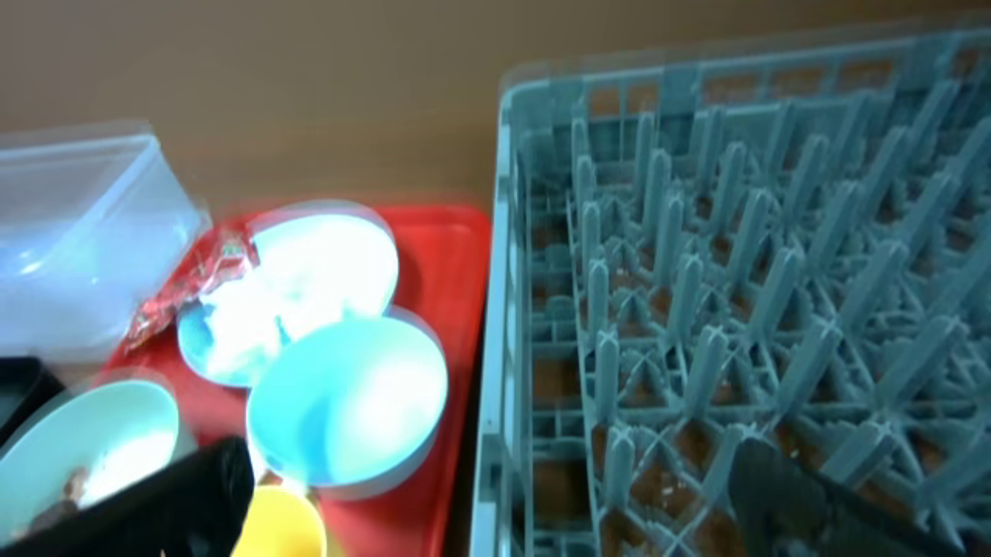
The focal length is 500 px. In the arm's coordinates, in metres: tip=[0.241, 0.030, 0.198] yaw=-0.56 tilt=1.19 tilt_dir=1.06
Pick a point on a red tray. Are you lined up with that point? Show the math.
Red tray: at (390, 525)
Going straight down, the gripper lands: below the image
Error right in the image ≈ -0.088 m
Error up in the image ≈ 0.056 m
Image right, in the arm's axes = (cos(yaw), sin(yaw)) = (cos(-0.56), sin(-0.56)) = (0.847, -0.531)
Image up, in the arm's axes = (-sin(yaw), cos(yaw)) = (0.531, 0.847)
Move = error right × image right + error up × image up = -0.088 × (0.847, -0.531) + 0.056 × (0.531, 0.847) = (-0.045, 0.094) m
Target = tip + move = (0.241, 0.030) + (-0.045, 0.094) = (0.196, 0.124) m
Length of the move = √((-0.045)² + 0.094²) = 0.104 m
Lined up (within 0.02 m)? 0.104 ≥ 0.02, so no
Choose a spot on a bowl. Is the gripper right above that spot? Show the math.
Bowl: at (349, 395)
Going straight down, the gripper lands: below the image
Error right in the image ≈ -0.128 m
Error up in the image ≈ 0.142 m
Image right, in the arm's axes = (cos(yaw), sin(yaw)) = (cos(-0.56), sin(-0.56)) = (0.847, -0.531)
Image up, in the arm's axes = (-sin(yaw), cos(yaw)) = (0.531, 0.847)
Move = error right × image right + error up × image up = -0.128 × (0.847, -0.531) + 0.142 × (0.531, 0.847) = (-0.033, 0.188) m
Target = tip + move = (0.241, 0.030) + (-0.033, 0.188) = (0.208, 0.218) m
Length of the move = √((-0.033)² + 0.188²) = 0.191 m
Lined up (within 0.02 m)? 0.191 ≥ 0.02, so no
